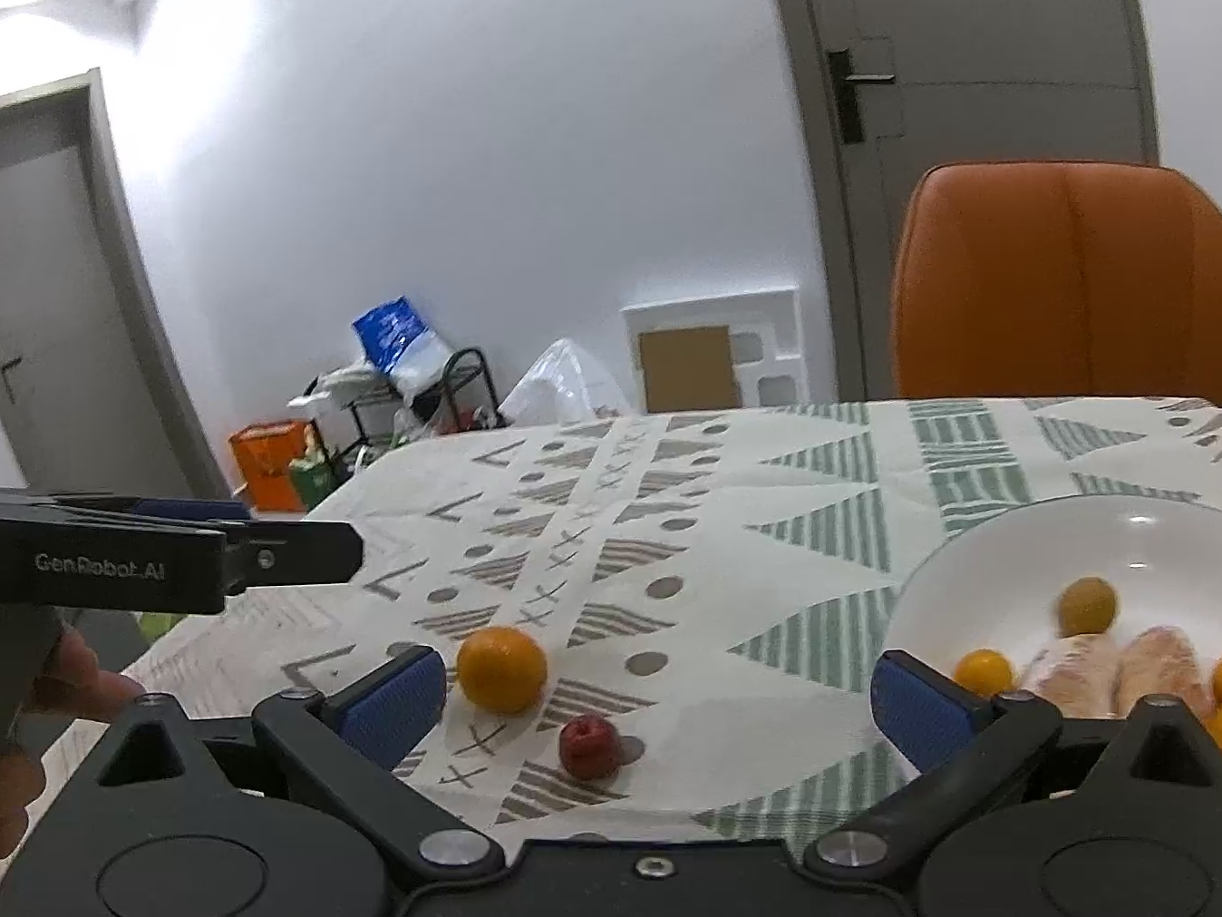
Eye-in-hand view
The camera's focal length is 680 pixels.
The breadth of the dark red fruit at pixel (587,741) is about 2.3 cm.
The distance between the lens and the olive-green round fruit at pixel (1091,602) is 22.1 cm.
